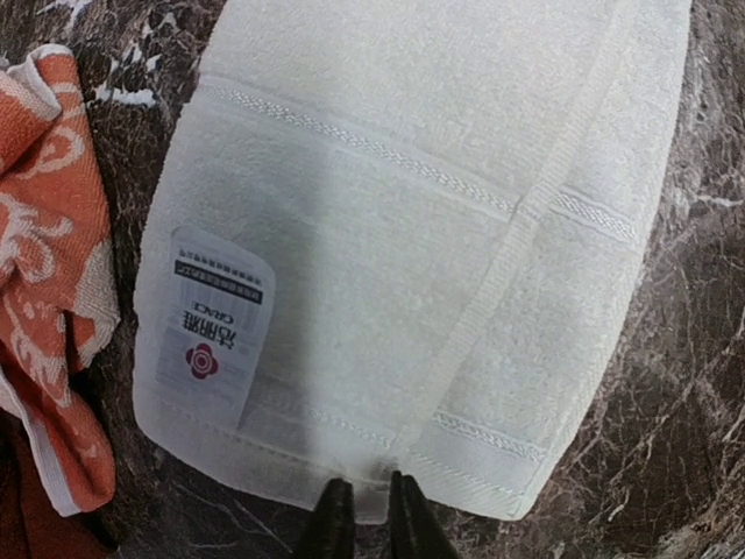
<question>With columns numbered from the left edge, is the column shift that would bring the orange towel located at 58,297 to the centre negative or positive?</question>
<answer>Positive.</answer>
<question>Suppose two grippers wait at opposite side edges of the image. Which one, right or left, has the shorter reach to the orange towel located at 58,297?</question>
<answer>Left.</answer>
